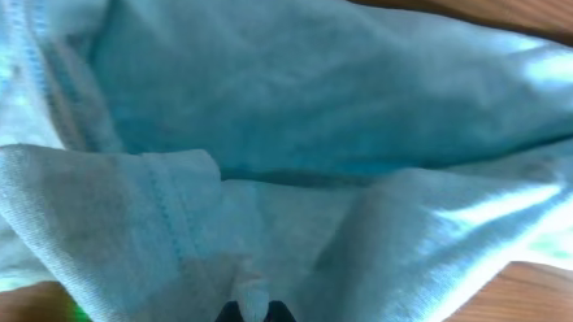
Is the spot at pixel (347, 148) nearer to the point the photo was taken from than the spot at pixel (74, 94)?
=> No.
From the camera, how far is the spot at pixel (163, 113) in centimeters?
=> 16.7 cm.
Give me the range from the camera to the spot at pixel (309, 131). In centimeters, please.
=> 18.4 cm.
Find the depth of the spot at pixel (472, 46). In centimeters, please.
=> 18.4 cm.
What distance separates the spot at pixel (339, 196) from the camera in centimeters?
=> 19.5 cm.
So how far away from us is the spot at pixel (89, 135) in this picture in centimeters?
=> 15.1 cm.
Now find how far the spot at pixel (309, 131) is from the spot at pixel (472, 46). In centimeters, please.
=> 7.7 cm.
How far off is the spot at pixel (74, 94) from the spot at pixel (163, 113) in centimeters?
=> 3.4 cm.
